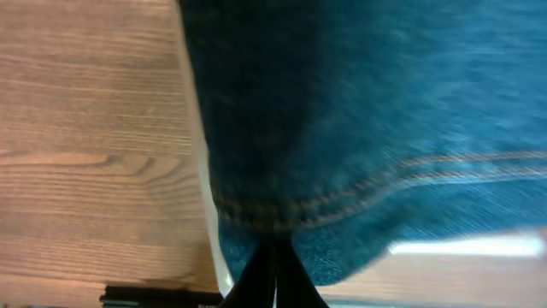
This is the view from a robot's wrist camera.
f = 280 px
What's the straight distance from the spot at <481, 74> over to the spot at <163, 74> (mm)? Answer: That's roughly 241 millimeters.
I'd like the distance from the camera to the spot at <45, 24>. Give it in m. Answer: The spot at <45, 24> sits about 0.203 meters away.
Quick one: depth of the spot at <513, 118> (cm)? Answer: 21.7 centimeters or so.
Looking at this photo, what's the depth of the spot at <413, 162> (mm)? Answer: Its depth is about 237 millimeters.
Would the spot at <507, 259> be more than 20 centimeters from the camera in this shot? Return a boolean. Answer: True
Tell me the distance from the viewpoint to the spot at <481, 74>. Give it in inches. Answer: It's roughly 8.0 inches from the lens.
